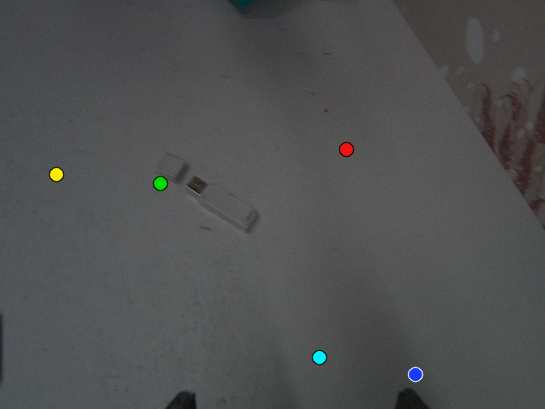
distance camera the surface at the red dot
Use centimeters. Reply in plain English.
I'd estimate 32.9 centimeters.
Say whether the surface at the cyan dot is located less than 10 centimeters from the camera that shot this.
No
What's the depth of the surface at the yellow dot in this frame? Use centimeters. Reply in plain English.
That's 22.0 centimeters.
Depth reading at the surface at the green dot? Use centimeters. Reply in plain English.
Roughly 24.1 centimeters.
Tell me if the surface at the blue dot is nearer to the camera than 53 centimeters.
Yes
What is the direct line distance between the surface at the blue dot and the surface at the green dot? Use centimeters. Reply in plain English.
Around 23.3 centimeters, point to point.
